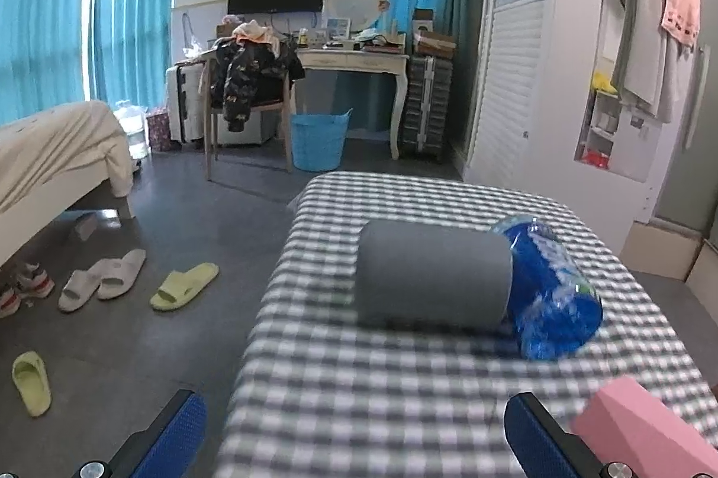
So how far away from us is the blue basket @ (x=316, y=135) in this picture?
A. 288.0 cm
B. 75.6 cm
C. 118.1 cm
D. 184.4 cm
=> D
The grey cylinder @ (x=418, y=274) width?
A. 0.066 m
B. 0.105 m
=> A
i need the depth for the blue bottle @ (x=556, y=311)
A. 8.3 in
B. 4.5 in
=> A
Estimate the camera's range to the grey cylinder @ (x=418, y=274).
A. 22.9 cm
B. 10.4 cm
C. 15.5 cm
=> A
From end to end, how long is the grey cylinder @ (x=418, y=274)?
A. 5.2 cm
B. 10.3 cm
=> B
